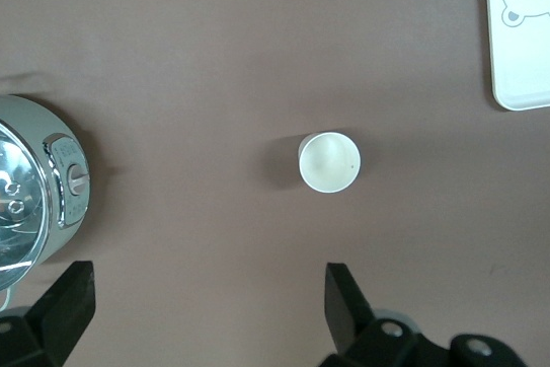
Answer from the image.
the cup at x=328, y=155 fingertip range = 35.4 centimeters
